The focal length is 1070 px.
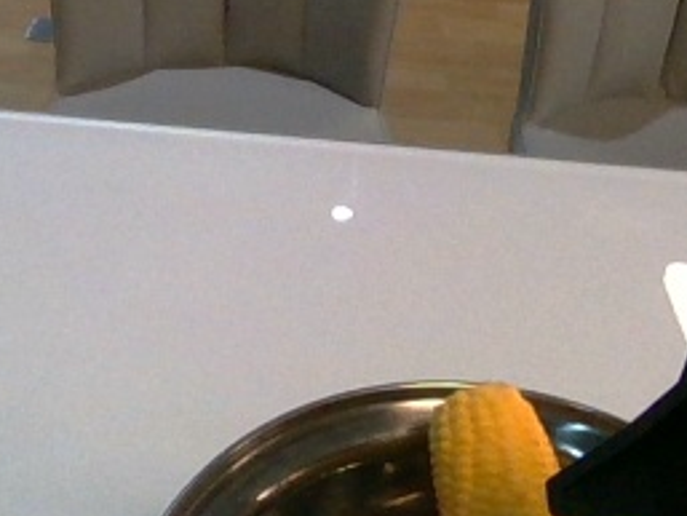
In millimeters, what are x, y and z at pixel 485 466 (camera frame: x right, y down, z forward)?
(41, 61, 334)

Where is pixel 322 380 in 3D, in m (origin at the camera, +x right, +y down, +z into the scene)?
(-0.013, 0.068, 0.616)

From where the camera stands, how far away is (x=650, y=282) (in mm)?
715

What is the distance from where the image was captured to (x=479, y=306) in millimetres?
684

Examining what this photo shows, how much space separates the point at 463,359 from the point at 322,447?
10.62 inches

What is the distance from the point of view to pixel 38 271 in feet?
2.197

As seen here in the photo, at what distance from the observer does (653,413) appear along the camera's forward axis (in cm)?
30.2

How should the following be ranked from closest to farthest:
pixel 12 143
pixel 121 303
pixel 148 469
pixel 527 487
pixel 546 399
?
pixel 527 487
pixel 546 399
pixel 148 469
pixel 121 303
pixel 12 143

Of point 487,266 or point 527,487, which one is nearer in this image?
point 527,487

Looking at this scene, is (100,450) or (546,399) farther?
(100,450)

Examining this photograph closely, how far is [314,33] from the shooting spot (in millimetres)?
1426

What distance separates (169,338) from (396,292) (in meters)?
0.148

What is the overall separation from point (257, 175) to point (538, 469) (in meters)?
0.459

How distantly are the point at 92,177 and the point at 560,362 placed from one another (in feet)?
1.123

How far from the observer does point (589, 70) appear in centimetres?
138.8

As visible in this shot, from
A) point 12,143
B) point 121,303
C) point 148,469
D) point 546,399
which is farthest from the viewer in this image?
point 12,143

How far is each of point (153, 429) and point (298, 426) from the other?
0.209 meters

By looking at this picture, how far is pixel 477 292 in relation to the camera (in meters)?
0.693

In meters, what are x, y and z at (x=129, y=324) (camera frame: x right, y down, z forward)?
(-0.129, 0.040, 0.639)

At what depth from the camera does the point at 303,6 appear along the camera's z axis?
4.635 feet

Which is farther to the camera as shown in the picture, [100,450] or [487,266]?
[487,266]

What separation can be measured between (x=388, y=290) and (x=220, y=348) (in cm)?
12.0

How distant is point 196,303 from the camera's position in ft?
2.169
